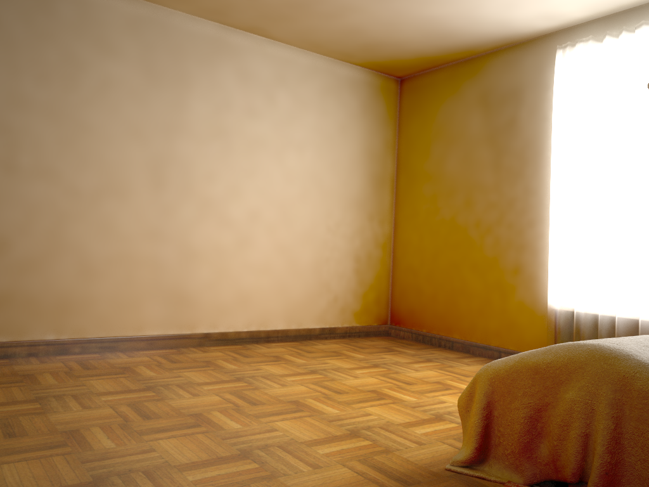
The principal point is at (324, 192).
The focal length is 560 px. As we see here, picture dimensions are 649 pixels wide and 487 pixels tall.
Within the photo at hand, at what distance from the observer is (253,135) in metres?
4.51

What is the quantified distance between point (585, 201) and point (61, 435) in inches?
129

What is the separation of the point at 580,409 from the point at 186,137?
3.23m

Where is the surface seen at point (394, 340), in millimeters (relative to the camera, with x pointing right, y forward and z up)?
(618, 4939, -1303)

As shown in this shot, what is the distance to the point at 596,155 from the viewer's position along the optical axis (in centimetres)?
374

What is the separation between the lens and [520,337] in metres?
4.13

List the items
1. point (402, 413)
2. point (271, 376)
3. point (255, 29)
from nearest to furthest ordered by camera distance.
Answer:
1. point (402, 413)
2. point (271, 376)
3. point (255, 29)

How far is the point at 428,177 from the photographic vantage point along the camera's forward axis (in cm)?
506

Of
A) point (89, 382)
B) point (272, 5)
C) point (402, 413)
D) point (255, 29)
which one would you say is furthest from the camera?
point (255, 29)

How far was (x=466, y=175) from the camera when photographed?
470cm

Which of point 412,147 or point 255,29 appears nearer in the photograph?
point 255,29

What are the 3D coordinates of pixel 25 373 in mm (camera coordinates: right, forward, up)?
(-1632, 3050, -984)

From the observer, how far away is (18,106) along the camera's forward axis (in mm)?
3521

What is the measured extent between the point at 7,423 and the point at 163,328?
5.77 feet

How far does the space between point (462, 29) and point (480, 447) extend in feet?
10.3

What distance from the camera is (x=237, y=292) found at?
436cm

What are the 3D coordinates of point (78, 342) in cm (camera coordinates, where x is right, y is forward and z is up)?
(-161, 365, -98)

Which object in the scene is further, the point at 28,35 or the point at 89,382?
the point at 28,35

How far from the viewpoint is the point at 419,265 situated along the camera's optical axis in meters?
5.03

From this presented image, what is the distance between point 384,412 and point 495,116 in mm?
2710

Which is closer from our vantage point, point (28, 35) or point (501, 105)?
point (28, 35)

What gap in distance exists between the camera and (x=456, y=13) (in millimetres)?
3961

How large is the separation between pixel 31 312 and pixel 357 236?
8.80ft
